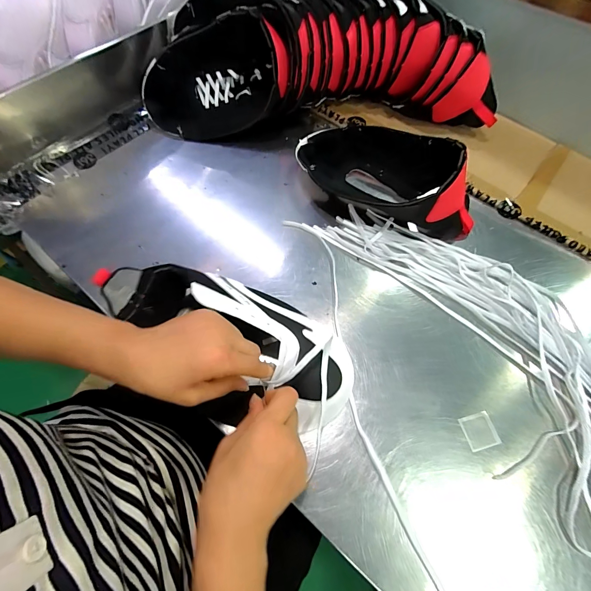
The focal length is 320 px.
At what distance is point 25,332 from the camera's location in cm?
25.5

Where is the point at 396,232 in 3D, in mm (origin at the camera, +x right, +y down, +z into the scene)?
(146, -91, 467)

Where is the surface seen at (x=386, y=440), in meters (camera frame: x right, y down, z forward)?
(0.097, 0.155, 0.345)

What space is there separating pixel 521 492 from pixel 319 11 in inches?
26.38

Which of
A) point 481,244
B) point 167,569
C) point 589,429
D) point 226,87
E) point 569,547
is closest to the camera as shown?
point 167,569

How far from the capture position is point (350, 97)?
586mm

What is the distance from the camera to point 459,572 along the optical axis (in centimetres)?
29.2

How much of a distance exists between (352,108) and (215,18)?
0.863ft

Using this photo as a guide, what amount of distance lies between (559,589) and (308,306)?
361 millimetres

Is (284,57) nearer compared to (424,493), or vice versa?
(424,493)

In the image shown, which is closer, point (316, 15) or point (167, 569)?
point (167, 569)

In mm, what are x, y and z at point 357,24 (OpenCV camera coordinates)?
(95, -414, 491)

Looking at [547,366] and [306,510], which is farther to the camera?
[547,366]

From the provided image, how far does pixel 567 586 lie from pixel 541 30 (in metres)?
0.797

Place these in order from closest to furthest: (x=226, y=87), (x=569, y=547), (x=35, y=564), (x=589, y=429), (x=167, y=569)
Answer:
1. (x=35, y=564)
2. (x=167, y=569)
3. (x=569, y=547)
4. (x=589, y=429)
5. (x=226, y=87)

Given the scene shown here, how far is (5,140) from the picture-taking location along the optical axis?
0.464m

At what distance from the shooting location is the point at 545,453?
34.2 centimetres

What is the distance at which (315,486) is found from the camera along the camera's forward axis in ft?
1.059

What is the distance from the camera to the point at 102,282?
1.036 feet

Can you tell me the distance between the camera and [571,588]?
295 mm

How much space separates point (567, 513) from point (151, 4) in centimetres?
92.7

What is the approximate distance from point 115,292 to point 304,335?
0.200m

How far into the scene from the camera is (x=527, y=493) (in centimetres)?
32.8
